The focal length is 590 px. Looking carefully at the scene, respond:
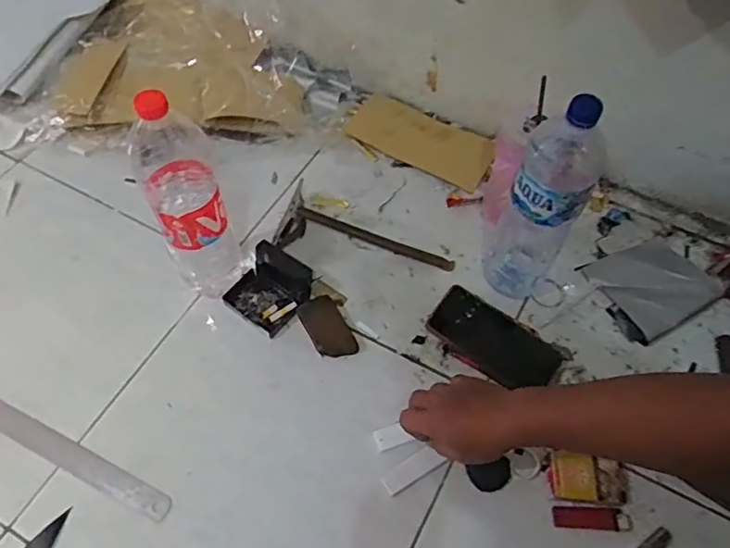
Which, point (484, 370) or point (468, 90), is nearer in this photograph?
point (484, 370)

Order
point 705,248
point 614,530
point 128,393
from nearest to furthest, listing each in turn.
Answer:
1. point 614,530
2. point 128,393
3. point 705,248

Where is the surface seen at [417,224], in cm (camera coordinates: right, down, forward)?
(8.0, -7.6, 89.7)

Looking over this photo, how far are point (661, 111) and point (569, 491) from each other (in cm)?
52.5

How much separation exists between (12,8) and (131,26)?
0.207 m

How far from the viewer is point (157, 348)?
766 millimetres

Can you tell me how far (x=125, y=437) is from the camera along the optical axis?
2.329ft

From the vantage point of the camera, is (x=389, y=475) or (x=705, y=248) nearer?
(x=389, y=475)

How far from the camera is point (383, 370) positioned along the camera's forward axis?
762 millimetres

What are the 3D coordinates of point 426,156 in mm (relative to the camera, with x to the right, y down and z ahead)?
(106, -201, 1010)

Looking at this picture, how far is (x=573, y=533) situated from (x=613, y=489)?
70 millimetres

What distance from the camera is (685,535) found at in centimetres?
66.1

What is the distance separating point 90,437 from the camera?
708 mm

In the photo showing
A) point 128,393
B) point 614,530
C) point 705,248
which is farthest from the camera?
point 705,248

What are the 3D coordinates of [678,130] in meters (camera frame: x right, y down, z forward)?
(0.440, -0.202, 0.824)

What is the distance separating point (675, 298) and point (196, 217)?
26.26 inches

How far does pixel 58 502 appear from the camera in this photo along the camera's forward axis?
672 millimetres

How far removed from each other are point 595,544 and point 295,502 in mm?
339

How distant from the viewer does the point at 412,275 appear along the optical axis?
2.767 ft

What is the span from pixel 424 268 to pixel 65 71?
2.204ft

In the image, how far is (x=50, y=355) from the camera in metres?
0.767

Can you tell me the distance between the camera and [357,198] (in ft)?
3.022

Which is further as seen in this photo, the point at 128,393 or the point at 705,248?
the point at 705,248
